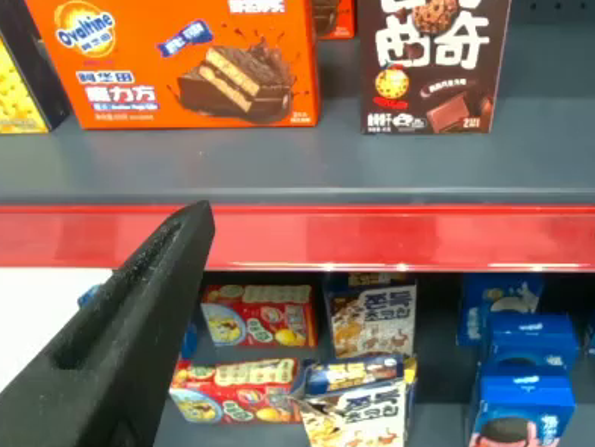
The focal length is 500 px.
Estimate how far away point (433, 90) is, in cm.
32.5
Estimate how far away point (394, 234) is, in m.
0.296
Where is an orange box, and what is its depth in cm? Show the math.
Position in the image: (179, 44)
Endpoints: (47, 49), (314, 49)
Span in the image = 314 - 47 = 267 px
True span: about 17.3 cm
Depth = focal length * true span / span in the image = 500 * 17.3 / 267 = 32.4 cm
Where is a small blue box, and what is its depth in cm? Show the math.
Position in the image: (533, 338)
Endpoints: (490, 333), (578, 344)
Span in the image = sqrt((578 - 490)^2 + (344 - 333)^2) = 89 px
True span: about 9.5 cm
Depth = focal length * true span / span in the image = 500 * 9.5 / 89 = 53.4 cm
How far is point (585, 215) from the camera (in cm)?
29.3
